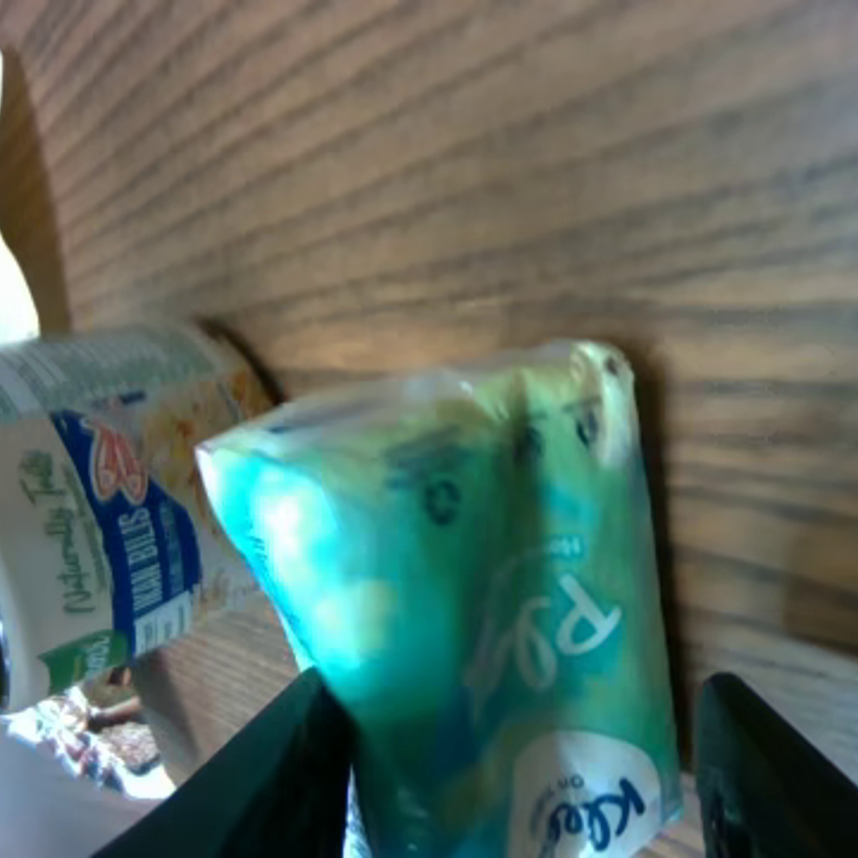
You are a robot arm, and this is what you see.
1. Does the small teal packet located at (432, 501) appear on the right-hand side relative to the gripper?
no
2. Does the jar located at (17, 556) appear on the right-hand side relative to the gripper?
no
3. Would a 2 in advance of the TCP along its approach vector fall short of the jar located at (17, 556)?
no
